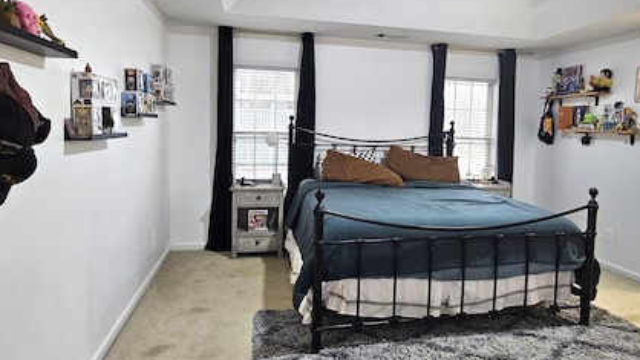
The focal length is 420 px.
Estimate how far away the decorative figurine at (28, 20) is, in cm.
142.9
